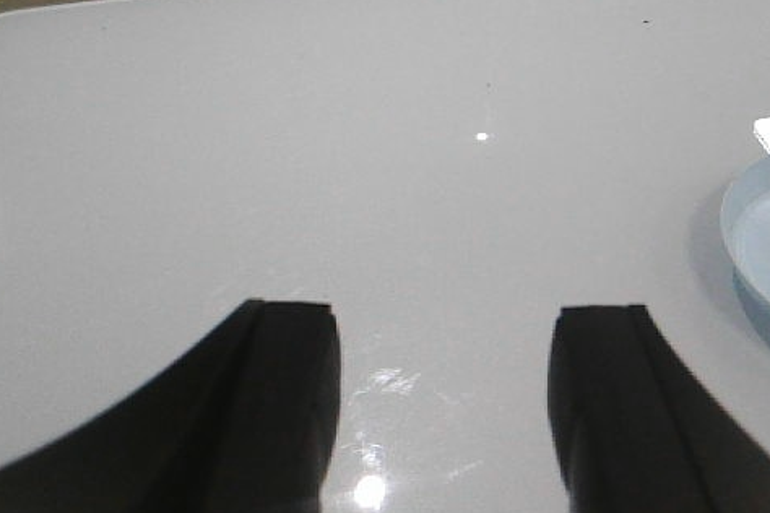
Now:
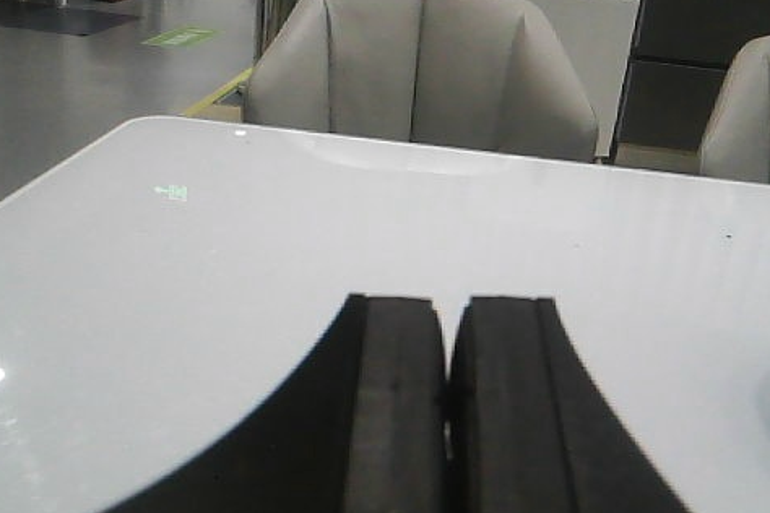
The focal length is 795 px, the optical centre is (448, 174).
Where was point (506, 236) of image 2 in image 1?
[412, 91]
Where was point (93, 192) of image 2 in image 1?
out of view
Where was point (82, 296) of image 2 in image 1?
out of view
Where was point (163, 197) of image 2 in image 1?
[25, 142]
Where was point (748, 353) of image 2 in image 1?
[677, 187]
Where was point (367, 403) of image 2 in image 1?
on the gripper
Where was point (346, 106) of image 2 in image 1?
out of view
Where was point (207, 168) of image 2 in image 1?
[66, 81]
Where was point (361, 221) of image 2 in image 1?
[252, 115]
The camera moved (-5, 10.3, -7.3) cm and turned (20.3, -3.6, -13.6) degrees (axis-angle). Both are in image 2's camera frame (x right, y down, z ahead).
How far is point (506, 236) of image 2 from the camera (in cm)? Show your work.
Match in image 1: (412, 91)
Lens distortion: small
With the camera's turn undone = (412, 91) rotated by (-20.3, 3.6, 13.6) degrees = (449, 374)
Shift in y = 374 - 236 = 138 px
Pixels from centre = 374 - 174 = 200 px
Depth = (focal length × move down - pixels from centre × move ahead) / shift = (795 × 10.3 - 200 × (-7.3)) / 138 = (8188.5 - (-1460)) / 138 = 9648.5 / 138 = 69.9 cm
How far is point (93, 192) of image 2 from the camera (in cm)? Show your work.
Match in image 1: out of view, so can't triangulate
Depth ≈ 68.3 cm
